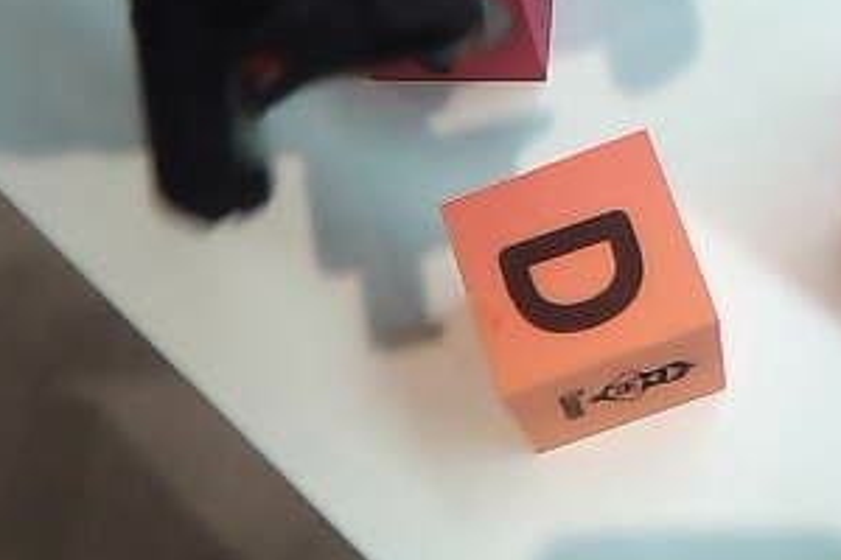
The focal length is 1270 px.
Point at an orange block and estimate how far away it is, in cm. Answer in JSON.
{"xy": [595, 315], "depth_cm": 27.9}
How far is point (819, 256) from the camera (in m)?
0.329
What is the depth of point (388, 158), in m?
0.355
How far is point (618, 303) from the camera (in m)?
0.279
